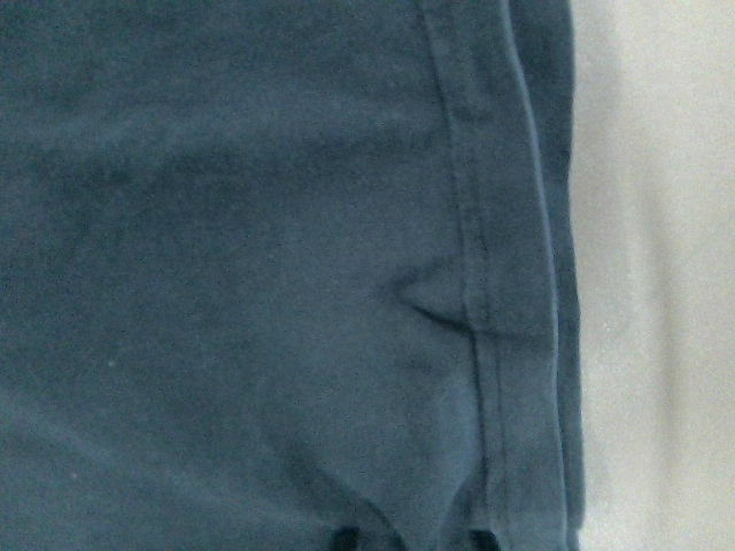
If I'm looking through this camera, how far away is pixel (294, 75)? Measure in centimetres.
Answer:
Somewhere near 13.8cm.
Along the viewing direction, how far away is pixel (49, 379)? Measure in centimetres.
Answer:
14.4cm, roughly.
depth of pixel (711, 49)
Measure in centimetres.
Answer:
Roughly 14.0cm.
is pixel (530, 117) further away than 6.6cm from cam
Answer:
Yep.
